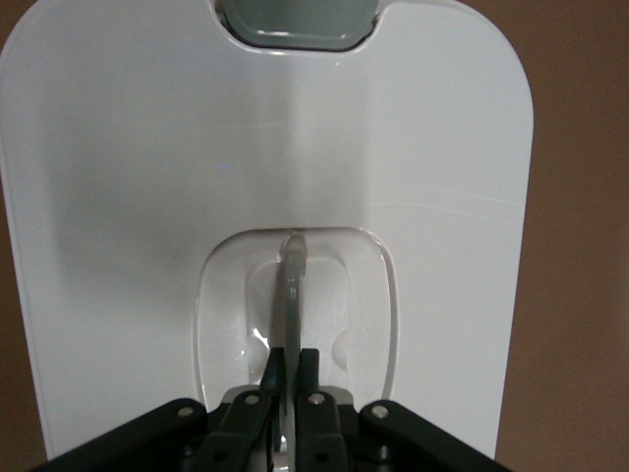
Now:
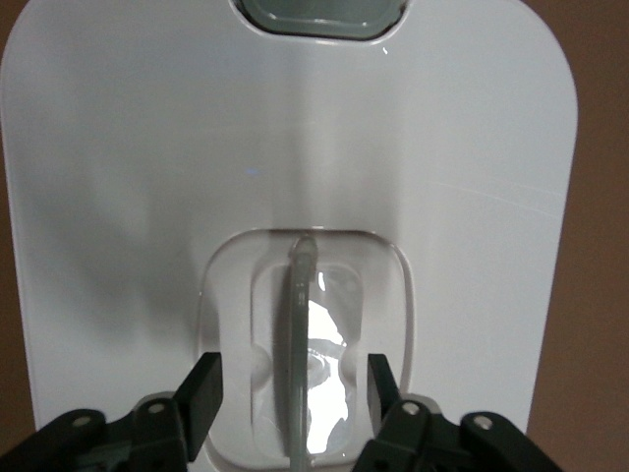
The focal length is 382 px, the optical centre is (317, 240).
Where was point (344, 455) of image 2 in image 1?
hidden
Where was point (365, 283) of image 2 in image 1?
[351, 276]
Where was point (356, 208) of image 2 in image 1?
[340, 207]
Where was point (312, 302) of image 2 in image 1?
[303, 295]
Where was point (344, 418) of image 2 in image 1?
hidden
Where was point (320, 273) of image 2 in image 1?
[311, 268]
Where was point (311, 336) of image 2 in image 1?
[302, 328]
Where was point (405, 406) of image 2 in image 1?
on the gripper
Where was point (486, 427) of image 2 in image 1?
on the gripper
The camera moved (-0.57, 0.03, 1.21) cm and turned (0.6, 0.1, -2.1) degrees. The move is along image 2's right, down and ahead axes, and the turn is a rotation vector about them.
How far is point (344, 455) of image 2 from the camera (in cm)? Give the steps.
Match in image 1: hidden, so can't triangulate
Depth by eye ≈ 18.9 cm
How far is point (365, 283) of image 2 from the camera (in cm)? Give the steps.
Match in image 1: (351, 276)
Lens distortion: small
With the camera's turn undone = (351, 276) rotated by (-0.6, -0.1, 2.1) degrees = (349, 281)
Shift in x = 349 - 365 = -16 px
Pixels from centre = 349 - 317 = 32 px
Depth = (focal length × move right - pixels from centre × move ahead) / shift = (382 × (-0.57) - 32 × 1.21) / (-16) = (-217.74 - 38.72) / (-16) = -256.46 / (-16) = 16.0 cm
